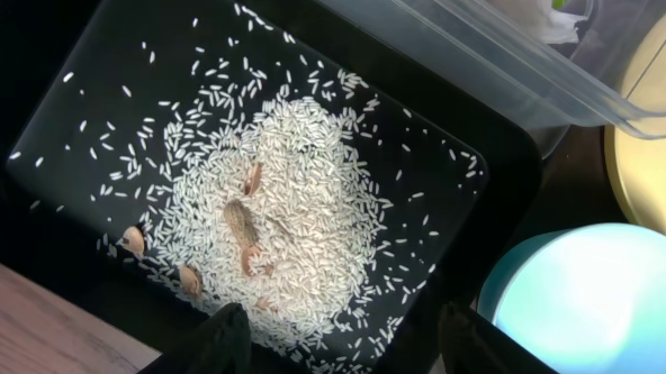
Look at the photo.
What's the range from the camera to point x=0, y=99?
19.5 cm
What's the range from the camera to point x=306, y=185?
21.3 cm
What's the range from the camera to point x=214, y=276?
21.3 cm
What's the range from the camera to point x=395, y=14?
15.2 cm
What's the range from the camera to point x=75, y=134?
21.3 cm
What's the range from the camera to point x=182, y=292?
21.4 cm
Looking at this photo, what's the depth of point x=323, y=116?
21.4 cm
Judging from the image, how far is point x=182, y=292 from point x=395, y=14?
18.7 cm
